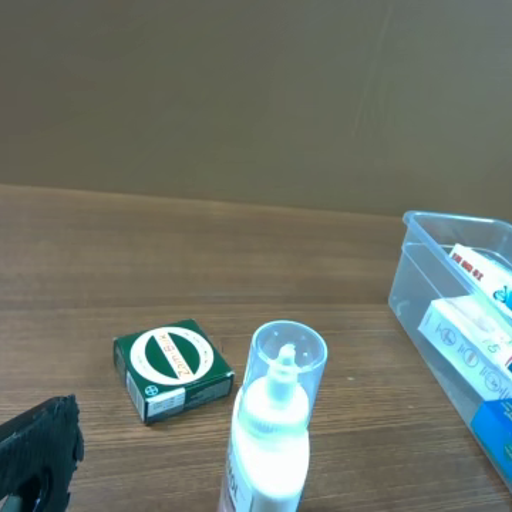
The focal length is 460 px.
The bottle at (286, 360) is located 8.2 centimeters from the end effector's fingertips.
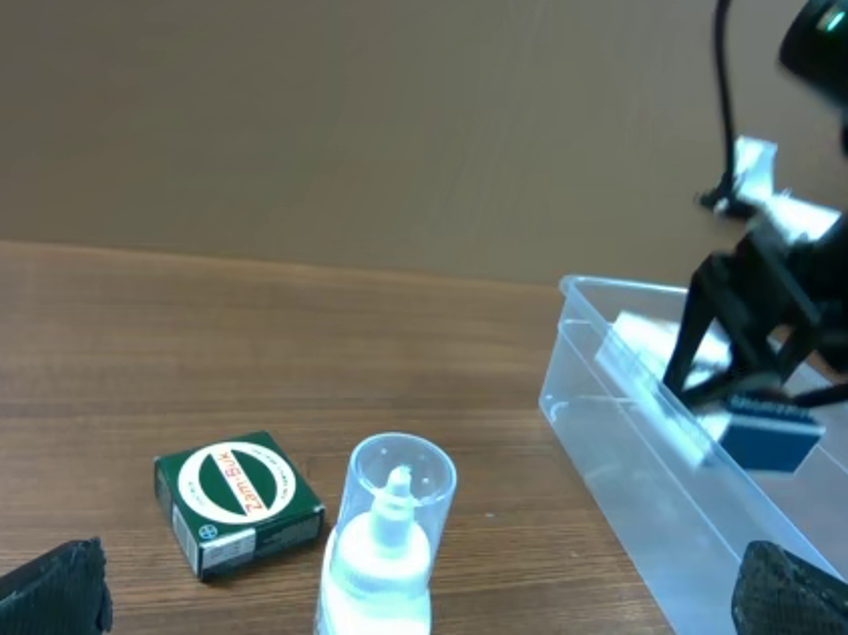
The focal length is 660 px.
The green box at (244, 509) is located 23.3 centimeters from the end effector's fingertips.
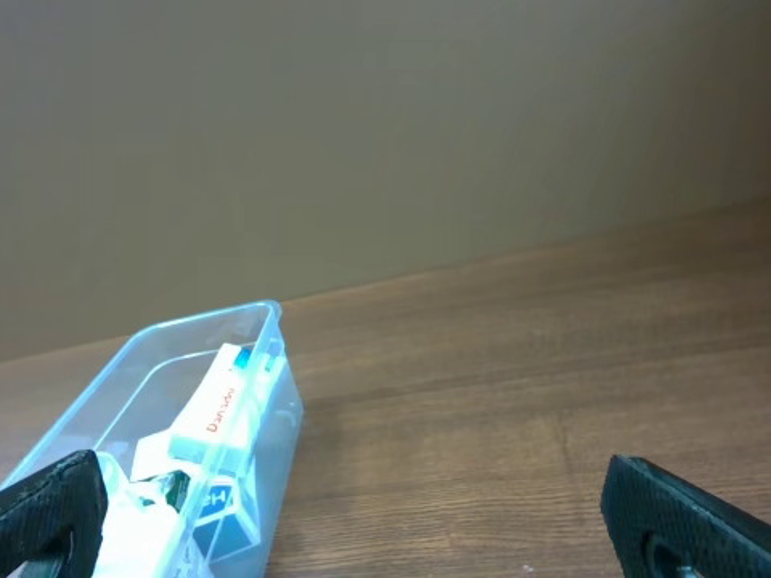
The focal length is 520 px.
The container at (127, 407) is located 36.6 centimeters from the end effector's fingertips.
